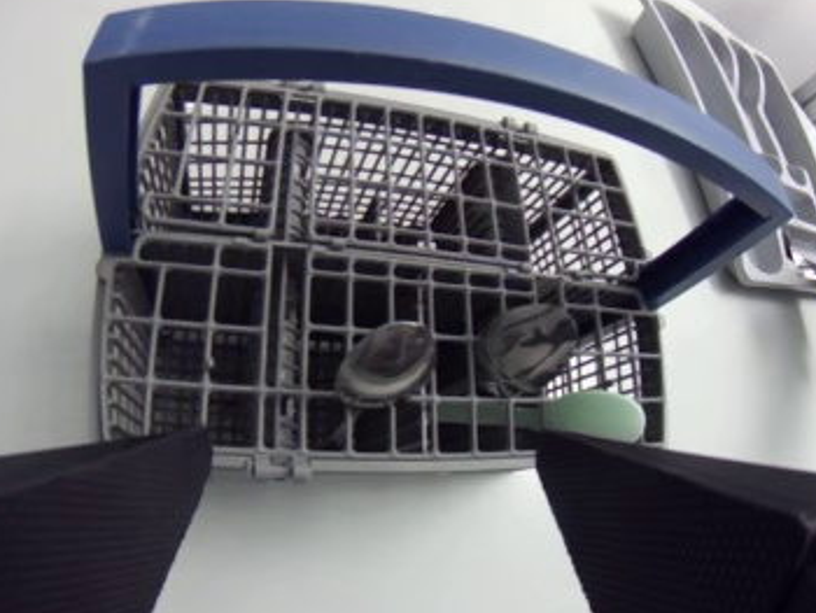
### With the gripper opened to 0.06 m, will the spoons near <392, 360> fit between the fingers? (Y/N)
Y

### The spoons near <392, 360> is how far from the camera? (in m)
about 0.154 m

